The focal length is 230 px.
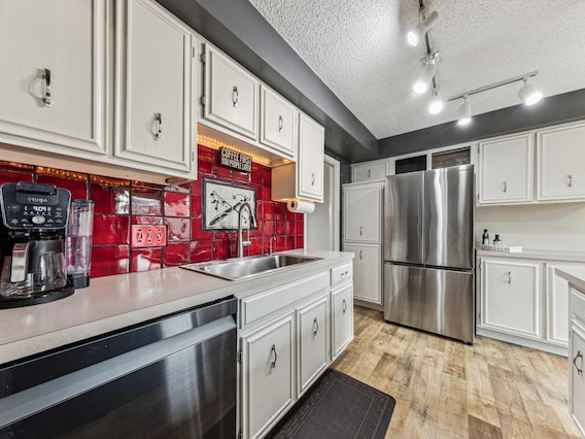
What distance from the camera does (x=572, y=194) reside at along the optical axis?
213cm

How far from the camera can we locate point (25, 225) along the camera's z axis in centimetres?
77

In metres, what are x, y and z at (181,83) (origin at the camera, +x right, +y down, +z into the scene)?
(-0.56, -0.69, 1.15)

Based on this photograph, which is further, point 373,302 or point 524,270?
point 373,302

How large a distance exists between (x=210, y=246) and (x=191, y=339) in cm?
85

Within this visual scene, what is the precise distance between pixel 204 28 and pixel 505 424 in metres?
2.84

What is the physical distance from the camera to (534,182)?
2.30 meters

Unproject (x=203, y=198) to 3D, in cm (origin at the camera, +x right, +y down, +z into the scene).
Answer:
(-63, -15, 160)

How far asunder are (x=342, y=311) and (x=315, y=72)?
2040mm

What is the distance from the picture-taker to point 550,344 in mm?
2079

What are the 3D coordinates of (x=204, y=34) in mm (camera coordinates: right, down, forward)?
(-486, -1022, 1254)

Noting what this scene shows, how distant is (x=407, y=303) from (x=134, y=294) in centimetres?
265

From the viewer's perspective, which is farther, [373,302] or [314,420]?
[373,302]

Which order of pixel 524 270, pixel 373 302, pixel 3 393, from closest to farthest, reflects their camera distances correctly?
pixel 3 393, pixel 524 270, pixel 373 302

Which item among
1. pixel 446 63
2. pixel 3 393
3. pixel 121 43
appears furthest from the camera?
pixel 446 63

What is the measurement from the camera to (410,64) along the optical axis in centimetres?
179

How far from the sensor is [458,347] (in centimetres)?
218

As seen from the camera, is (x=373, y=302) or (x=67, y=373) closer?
(x=67, y=373)

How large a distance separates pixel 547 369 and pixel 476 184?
1802mm

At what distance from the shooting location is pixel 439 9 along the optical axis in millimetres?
1328

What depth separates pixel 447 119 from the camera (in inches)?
105

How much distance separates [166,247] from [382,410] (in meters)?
1.72

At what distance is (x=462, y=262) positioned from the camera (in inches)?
89.2
